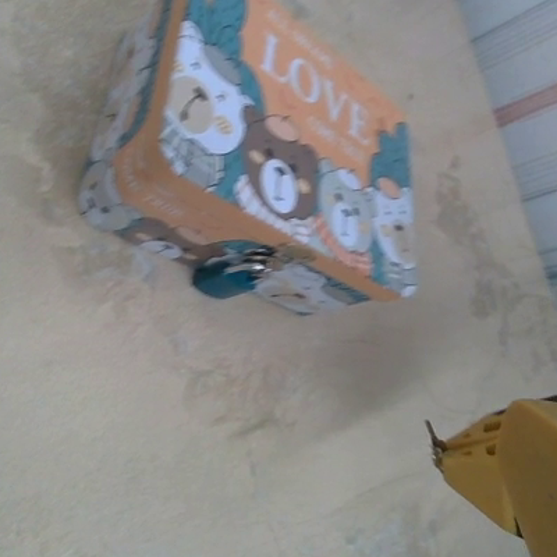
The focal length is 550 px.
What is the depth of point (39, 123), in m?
0.26
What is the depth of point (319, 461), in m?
0.32
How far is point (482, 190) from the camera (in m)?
0.59
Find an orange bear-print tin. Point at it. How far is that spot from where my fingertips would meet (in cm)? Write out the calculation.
Where the fingertips would meet: pixel (230, 436), depth ≈ 9.3 cm
Orange bear-print tin: pixel (241, 139), depth ≈ 23.6 cm
Ahead = object depth − fingertip depth = 23.6 − 9.3 = 14.3 cm
Right of the fingertips ≈ 0.8 cm
Down from the fingertips ≈ -7.5 cm
Total distance = √(ahead² + right² + down²) = √(14.3² + 0.8² + (-7.5)²) = 16.2 cm
